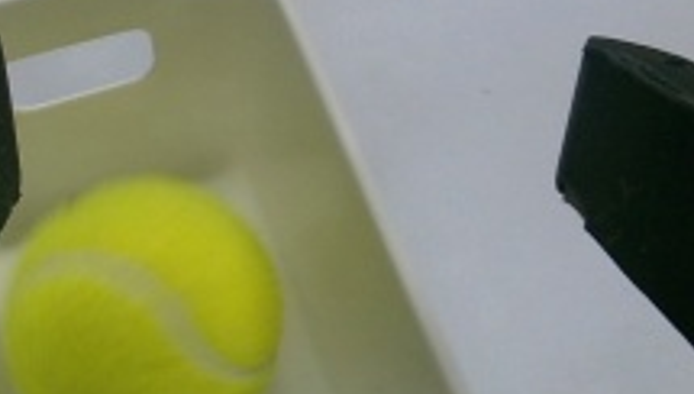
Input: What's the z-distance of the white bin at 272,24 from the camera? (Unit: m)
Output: Depth: 0.163 metres.
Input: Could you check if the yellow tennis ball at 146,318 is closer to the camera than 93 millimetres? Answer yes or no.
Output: no
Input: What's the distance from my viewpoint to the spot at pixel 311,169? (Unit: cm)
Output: Its depth is about 17.1 centimetres.
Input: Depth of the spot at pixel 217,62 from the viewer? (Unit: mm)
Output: Depth: 185 millimetres.
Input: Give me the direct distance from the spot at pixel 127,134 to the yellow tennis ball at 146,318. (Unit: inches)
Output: approx 2.8 inches
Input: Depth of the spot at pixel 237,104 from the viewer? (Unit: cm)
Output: It's 19.8 centimetres away.
